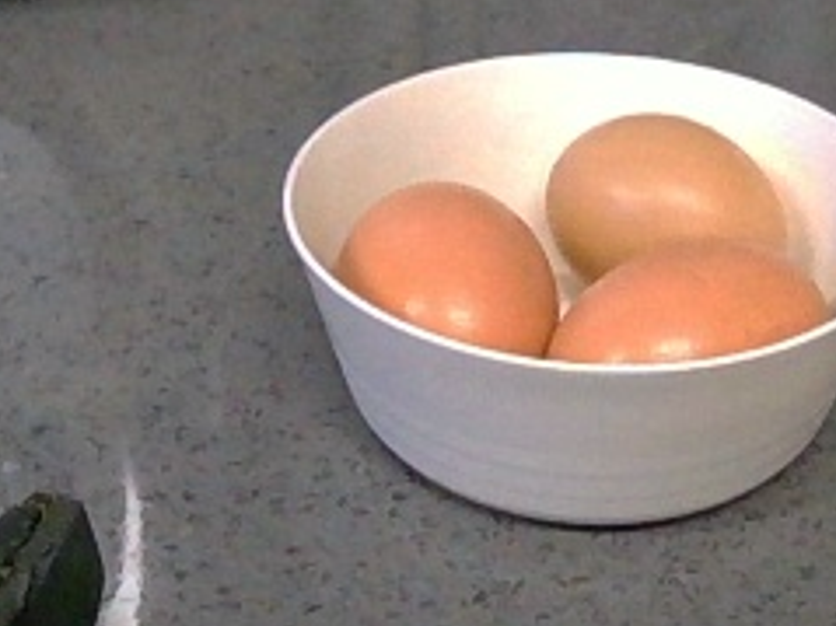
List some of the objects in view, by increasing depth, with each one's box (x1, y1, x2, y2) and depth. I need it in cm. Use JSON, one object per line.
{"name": "brown egg", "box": [546, 241, 829, 364], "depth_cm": 24.2}
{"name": "brown egg", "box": [336, 182, 560, 357], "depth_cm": 25.5}
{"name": "brown egg", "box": [546, 112, 787, 280], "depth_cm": 28.7}

